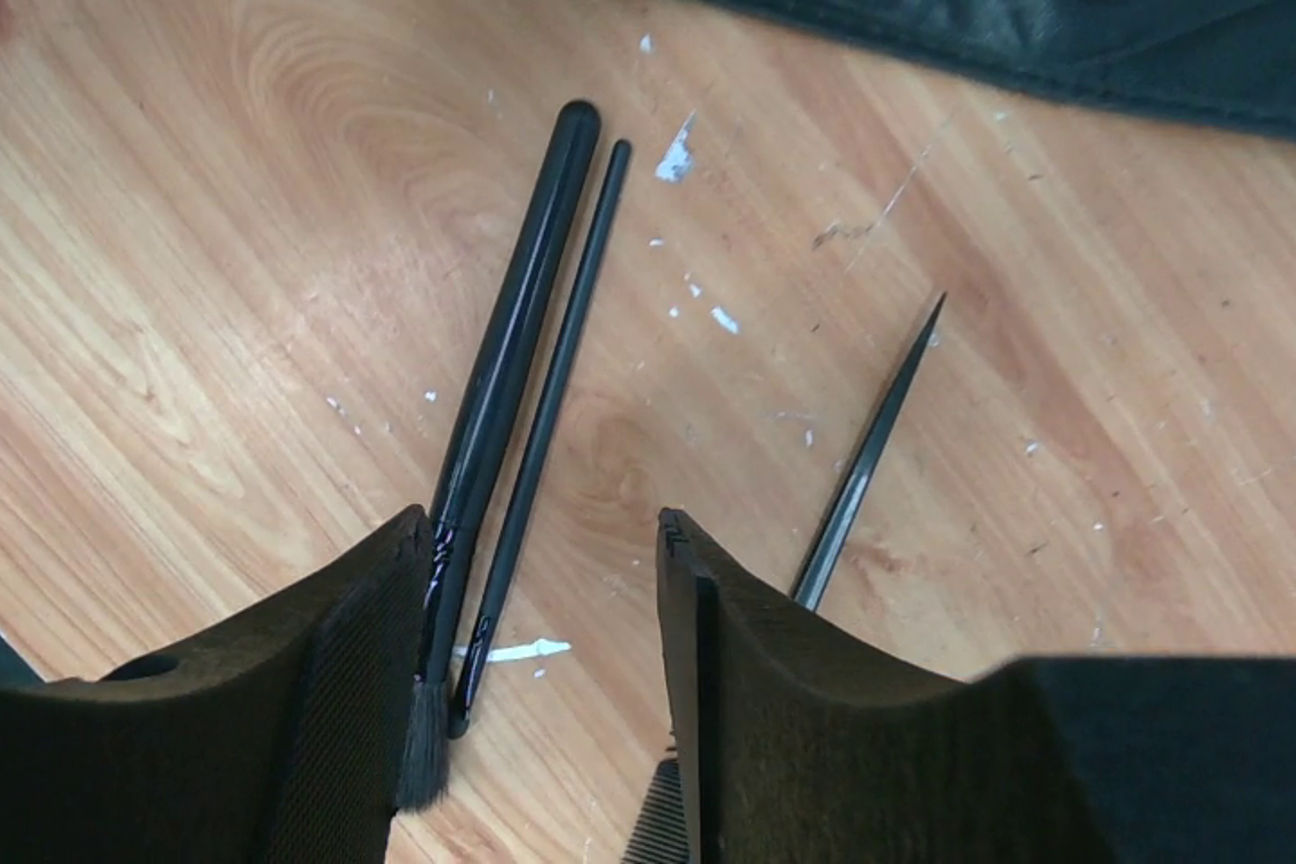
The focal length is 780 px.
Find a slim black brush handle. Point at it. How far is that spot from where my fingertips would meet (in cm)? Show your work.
Where the fingertips would meet: pixel (545, 530), depth: about 14.9 cm
Slim black brush handle: pixel (542, 427), depth: about 20.1 cm
Forward = object depth - fingertip depth = 20.1 - 14.9 = 5.2 cm
Right of the fingertips: about -0.3 cm
Down from the fingertips: about -2.0 cm
Total distance = sqrt(forward^2 + right^2 + down^2) = sqrt(5.2^2 + (-0.3)^2 + (-2.0)^2) = 5.6 cm
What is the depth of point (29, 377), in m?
0.20
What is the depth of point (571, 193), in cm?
18.8
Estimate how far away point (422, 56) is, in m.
0.19
